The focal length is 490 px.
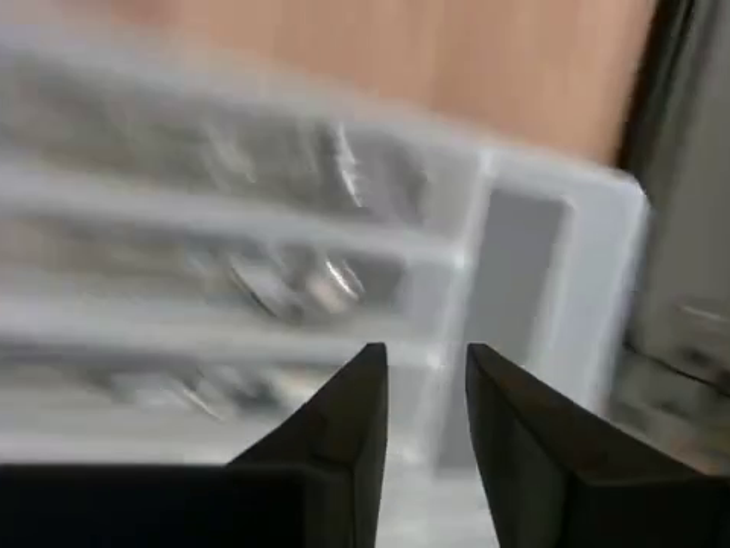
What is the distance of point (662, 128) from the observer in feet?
1.093

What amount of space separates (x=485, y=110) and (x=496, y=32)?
0.044 meters

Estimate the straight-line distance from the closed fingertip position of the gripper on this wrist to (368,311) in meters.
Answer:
0.157

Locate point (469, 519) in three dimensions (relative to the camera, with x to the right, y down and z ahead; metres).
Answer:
(0.070, 0.164, 0.324)

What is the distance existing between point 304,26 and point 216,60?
4.8 cm

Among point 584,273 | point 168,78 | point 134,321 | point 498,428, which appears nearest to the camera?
point 498,428

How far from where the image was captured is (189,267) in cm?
24.6

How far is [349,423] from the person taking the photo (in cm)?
6.7

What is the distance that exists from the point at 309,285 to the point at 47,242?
11.9 cm

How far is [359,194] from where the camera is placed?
252 millimetres

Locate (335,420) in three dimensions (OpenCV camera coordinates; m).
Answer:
(-0.004, 0.020, 0.068)

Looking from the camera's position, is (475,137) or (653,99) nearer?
(475,137)

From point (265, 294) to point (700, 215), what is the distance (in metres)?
0.320

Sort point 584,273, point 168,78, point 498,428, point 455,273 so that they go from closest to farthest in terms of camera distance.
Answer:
point 498,428, point 168,78, point 455,273, point 584,273

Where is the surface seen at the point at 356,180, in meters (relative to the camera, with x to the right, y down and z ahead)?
(-0.004, -0.048, 0.251)

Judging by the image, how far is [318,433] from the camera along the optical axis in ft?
0.212

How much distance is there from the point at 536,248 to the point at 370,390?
285mm

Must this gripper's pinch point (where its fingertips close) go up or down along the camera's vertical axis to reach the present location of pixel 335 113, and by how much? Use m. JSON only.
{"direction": "up", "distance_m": 0.097}

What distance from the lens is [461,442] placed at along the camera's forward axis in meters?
0.353

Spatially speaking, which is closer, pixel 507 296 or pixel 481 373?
pixel 481 373

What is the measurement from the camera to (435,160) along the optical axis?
0.263m

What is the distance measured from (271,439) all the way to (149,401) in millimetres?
221

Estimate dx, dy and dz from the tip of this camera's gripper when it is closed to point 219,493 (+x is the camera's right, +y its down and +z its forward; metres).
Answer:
(-0.024, -0.004, -0.074)

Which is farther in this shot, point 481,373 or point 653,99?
point 653,99

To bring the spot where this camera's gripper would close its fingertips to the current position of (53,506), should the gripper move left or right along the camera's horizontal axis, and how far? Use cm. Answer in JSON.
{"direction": "left", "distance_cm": 3.6}

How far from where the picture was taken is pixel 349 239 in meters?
0.253

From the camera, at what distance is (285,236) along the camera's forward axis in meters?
0.245
